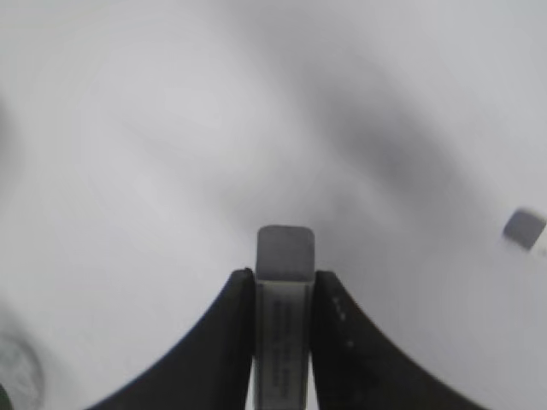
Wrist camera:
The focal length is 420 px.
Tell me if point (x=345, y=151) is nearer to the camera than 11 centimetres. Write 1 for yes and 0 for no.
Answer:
0
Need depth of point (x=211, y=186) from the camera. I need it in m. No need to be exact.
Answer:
around 0.23 metres
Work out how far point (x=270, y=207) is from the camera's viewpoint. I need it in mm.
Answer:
around 226 millimetres
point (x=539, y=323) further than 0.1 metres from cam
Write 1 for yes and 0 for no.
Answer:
1
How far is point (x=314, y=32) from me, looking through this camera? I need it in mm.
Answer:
around 213 millimetres
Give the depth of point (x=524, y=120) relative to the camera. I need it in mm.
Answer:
around 214 millimetres
